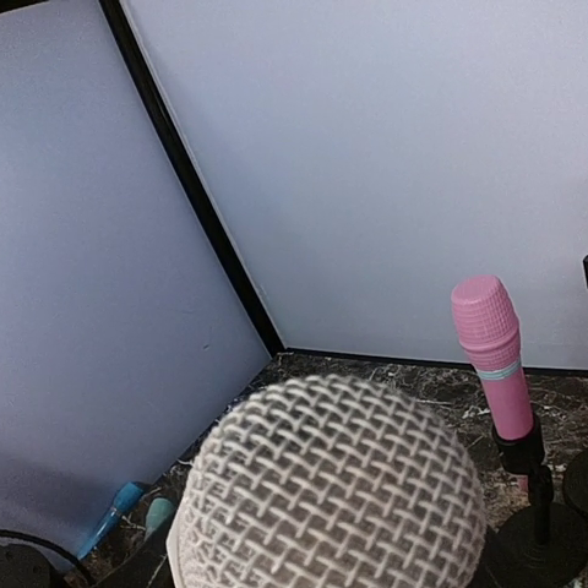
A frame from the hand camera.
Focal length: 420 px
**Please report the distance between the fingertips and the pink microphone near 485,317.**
Approx. 0.198 metres

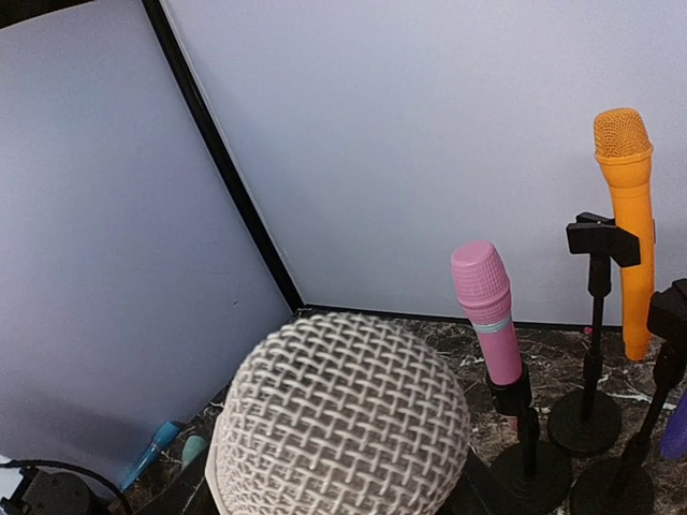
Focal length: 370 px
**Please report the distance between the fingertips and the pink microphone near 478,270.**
Approx. 0.197 metres

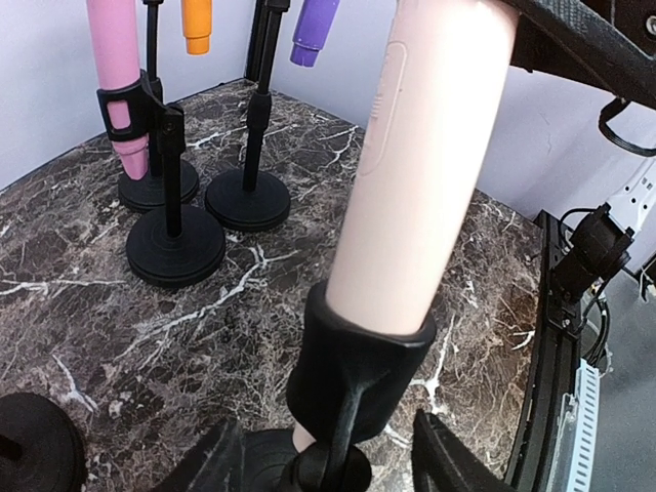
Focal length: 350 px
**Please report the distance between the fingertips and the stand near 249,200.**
Approx. 0.351 metres

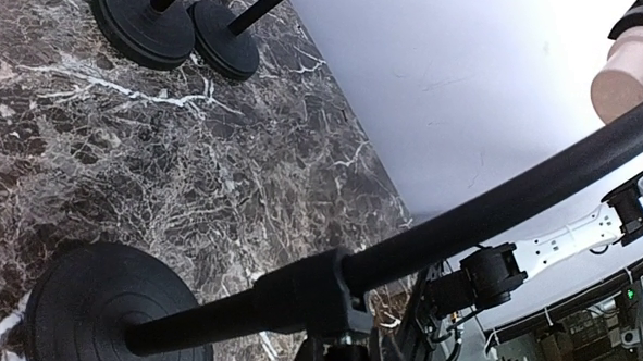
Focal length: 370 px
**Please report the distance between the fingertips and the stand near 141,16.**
Approx. 0.296 metres

